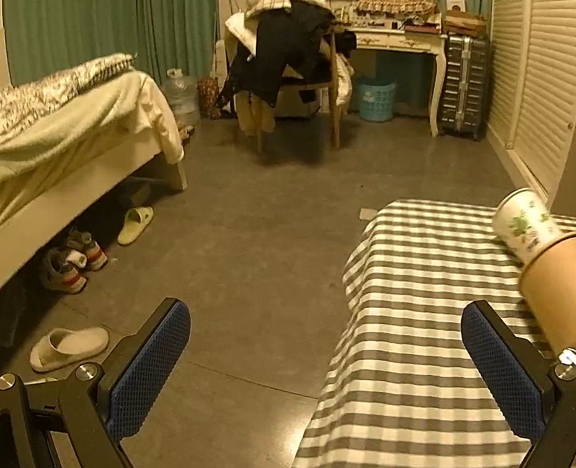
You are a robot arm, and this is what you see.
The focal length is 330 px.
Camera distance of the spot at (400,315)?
approximately 0.265 m

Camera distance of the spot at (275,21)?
approximately 1.214 m

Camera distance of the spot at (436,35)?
approximately 1.625 m

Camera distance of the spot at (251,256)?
approximately 1.134 m

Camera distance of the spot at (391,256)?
approximately 0.329 m

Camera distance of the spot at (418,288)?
approximately 0.288 m

